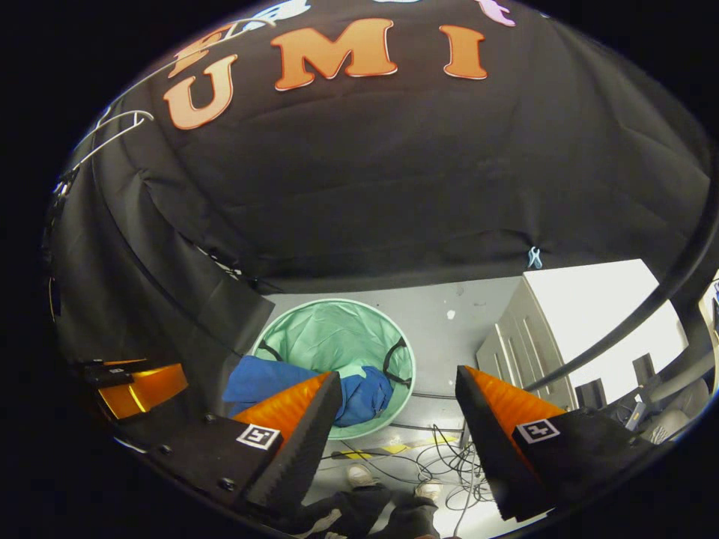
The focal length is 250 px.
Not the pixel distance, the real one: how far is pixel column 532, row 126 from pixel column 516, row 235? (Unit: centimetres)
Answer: Around 66.7 centimetres, point to point.
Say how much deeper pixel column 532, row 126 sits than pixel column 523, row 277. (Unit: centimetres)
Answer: By about 11.5 centimetres.
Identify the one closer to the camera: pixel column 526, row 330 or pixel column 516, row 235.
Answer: That's pixel column 526, row 330.
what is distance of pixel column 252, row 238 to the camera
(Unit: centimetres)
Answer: Somewhere near 98.9 centimetres.
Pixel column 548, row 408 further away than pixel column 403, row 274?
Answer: No
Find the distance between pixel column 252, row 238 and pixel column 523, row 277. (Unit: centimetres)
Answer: About 102.4 centimetres.
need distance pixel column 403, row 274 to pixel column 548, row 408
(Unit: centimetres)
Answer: My estimate is 124.3 centimetres.
